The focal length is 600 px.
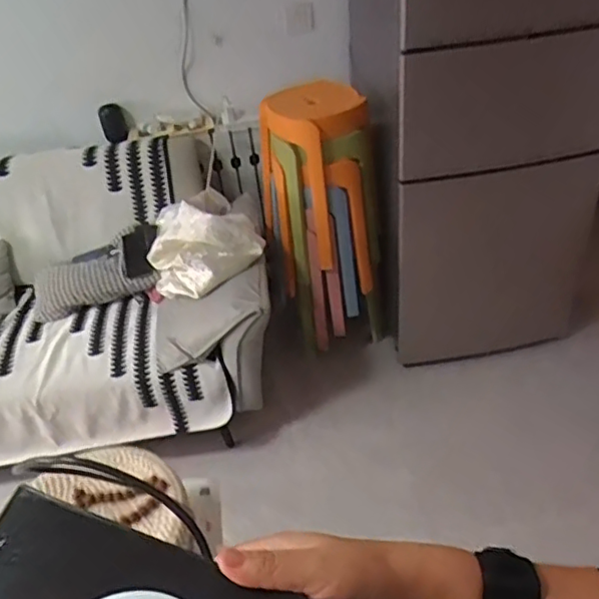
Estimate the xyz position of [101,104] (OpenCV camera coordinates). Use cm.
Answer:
(-64.1, -63.2, 195.4)

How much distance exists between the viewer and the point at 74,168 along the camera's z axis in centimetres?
185.1

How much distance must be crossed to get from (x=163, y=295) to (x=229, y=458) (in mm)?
493

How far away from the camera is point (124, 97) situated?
195.0 cm

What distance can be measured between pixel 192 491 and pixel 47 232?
1.30m

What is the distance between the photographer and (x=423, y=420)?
1712 millimetres

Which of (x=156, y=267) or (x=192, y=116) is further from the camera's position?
(x=192, y=116)

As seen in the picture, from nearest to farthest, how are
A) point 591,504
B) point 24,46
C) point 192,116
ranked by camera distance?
1. point 591,504
2. point 24,46
3. point 192,116

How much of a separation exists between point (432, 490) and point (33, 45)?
5.768 feet

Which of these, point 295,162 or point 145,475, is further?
point 295,162

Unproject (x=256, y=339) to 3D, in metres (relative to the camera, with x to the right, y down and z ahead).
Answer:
(-0.108, 0.101, 1.530)

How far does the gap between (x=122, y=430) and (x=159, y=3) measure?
4.364 ft

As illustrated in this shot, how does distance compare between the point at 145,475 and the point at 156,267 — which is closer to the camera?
the point at 145,475

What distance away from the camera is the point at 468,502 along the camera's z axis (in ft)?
5.35

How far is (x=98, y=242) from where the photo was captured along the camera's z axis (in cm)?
190.9

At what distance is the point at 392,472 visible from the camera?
167.7cm

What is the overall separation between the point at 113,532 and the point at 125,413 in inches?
49.85

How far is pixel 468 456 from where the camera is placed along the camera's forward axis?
5.511ft

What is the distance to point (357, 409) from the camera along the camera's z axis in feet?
5.62

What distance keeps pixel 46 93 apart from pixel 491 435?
1.71 m

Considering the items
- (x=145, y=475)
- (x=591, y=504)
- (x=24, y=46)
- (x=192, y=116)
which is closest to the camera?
(x=145, y=475)

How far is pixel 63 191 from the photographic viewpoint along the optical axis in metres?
1.87

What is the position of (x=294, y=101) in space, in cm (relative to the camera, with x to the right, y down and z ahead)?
(-1.2, -54.4, 165.7)
